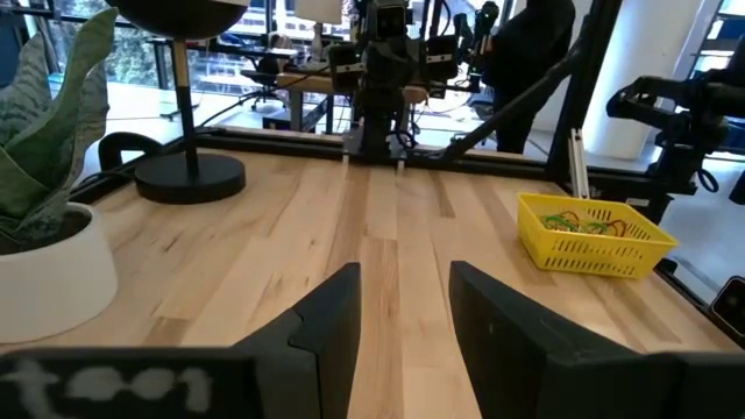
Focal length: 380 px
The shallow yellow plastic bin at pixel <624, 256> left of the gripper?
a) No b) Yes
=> a) No
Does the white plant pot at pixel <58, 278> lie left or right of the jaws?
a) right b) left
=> b) left
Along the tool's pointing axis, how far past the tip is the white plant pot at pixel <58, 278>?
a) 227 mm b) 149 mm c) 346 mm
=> b) 149 mm
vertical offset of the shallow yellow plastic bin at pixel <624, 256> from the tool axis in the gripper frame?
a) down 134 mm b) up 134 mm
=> a) down 134 mm
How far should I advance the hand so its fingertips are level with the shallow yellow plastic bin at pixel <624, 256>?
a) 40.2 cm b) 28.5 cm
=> b) 28.5 cm
